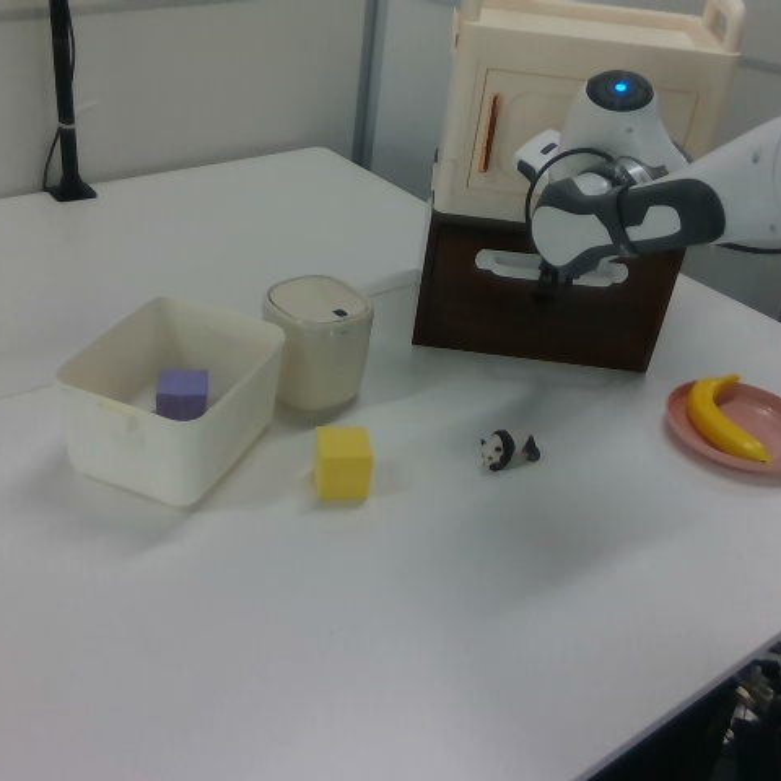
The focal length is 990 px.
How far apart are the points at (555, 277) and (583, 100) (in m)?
0.261
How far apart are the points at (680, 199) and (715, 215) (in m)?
0.033
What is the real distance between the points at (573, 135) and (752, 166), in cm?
27.4
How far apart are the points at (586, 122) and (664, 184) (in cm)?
18.2
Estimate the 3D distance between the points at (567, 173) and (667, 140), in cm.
12.2
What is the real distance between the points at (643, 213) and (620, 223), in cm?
3.2
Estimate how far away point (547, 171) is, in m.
1.149
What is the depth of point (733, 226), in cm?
84.8
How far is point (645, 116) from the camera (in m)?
1.014
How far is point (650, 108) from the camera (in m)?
1.015
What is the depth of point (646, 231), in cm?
91.0
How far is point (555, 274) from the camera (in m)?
1.238
